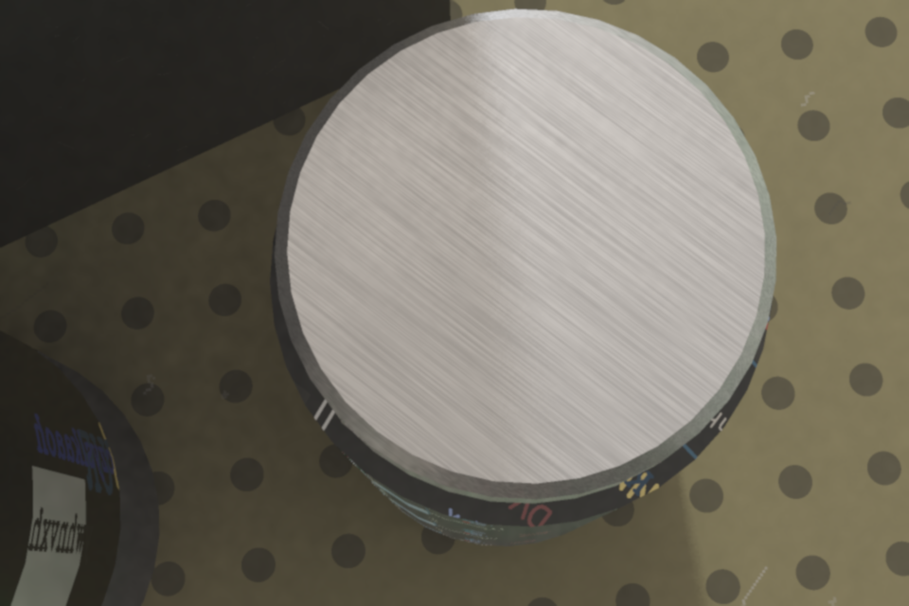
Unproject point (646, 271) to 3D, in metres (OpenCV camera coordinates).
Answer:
(0.026, -0.004, 0.203)

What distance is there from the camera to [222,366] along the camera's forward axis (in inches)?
14.01

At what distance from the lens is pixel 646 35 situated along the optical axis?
370mm

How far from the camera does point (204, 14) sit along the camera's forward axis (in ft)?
0.96

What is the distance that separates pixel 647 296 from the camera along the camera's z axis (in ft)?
0.66

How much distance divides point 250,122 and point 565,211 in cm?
17.2

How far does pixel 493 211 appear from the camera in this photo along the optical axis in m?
0.20

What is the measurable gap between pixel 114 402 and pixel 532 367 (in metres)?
0.18

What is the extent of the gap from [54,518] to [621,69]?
12.8 cm

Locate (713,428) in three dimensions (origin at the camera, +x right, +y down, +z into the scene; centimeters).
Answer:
(3.8, 1.8, 21.8)

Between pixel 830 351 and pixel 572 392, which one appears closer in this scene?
pixel 572 392

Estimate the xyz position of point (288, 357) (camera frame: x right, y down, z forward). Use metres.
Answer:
(-0.025, 0.008, 0.221)

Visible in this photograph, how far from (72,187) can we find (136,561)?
0.290ft

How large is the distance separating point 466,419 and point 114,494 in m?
0.13

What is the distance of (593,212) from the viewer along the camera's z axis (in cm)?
20.5

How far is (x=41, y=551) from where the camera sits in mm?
254

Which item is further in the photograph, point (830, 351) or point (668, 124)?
point (830, 351)

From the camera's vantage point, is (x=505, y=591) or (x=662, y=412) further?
(x=505, y=591)

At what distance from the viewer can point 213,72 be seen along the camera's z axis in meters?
0.32

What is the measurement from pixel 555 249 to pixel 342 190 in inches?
1.21

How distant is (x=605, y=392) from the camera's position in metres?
0.20
